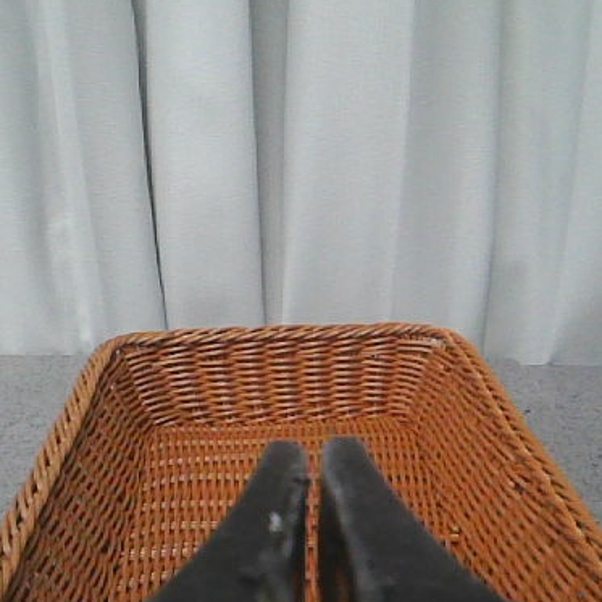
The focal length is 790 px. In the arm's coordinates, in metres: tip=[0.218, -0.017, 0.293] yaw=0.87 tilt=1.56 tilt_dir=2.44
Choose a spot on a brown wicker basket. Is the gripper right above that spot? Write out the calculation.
Brown wicker basket: at (171, 413)
Going straight down, the gripper lands: below the image
Error right in the image ~ -0.075 m
Error up in the image ~ 0.366 m
Image right, in the arm's axes = (cos(yaw), sin(yaw)) = (cos(0.87), sin(0.87)) = (0.645, 0.764)
Image up, in the arm's axes = (-sin(yaw), cos(yaw)) = (-0.764, 0.645)
Move = error right * image right + error up * image up = -0.075 * (0.645, 0.764) + 0.366 * (-0.764, 0.645) = (-0.328, 0.179) m
New position = tip + move = (0.218, -0.017) + (-0.328, 0.179) = (-0.110, 0.162) m
Distance to move = sqrt((-0.328)**2 + 0.179**2) = 0.374 m
Lined up (within 0.02 m)? 0.374 >= 0.02, so no
